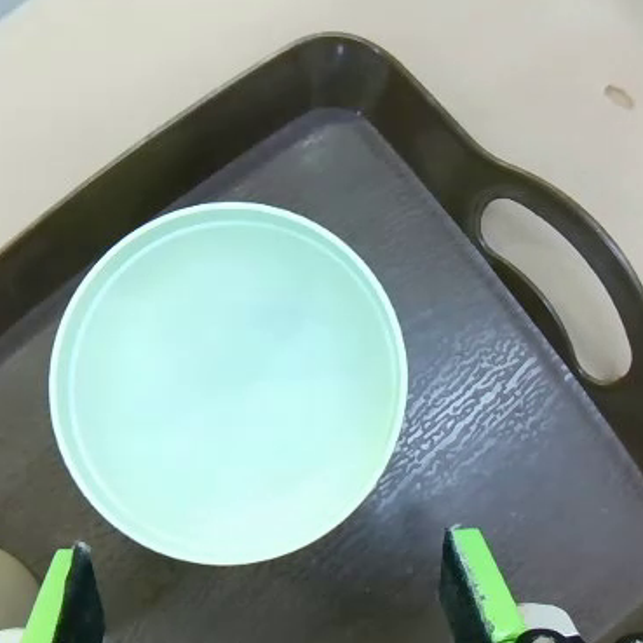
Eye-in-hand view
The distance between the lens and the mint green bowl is 205 millimetres.
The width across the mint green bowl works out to 113 millimetres.
